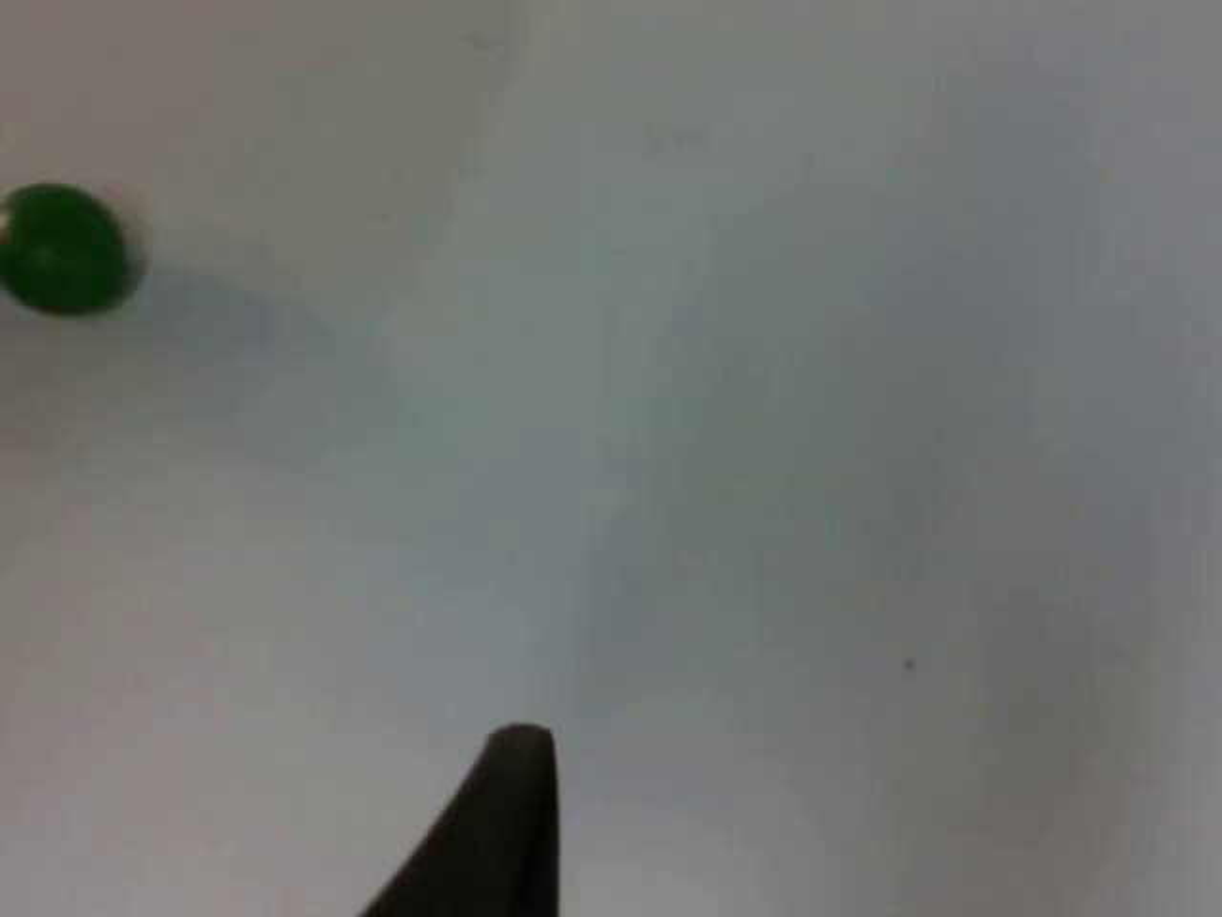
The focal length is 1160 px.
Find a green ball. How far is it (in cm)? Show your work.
Location: (62, 247)
Edge pixels: (69, 186), (69, 316)
Apparent span = 316 − 186 = 130 px
Real span ≈ 4.2 cm
Depth = focal length × real span ÷ apparent span = 1160 × 4.2 ÷ 130 = 37.5 cm
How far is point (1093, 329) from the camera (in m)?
0.382
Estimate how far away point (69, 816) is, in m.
0.364
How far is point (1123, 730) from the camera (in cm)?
34.7
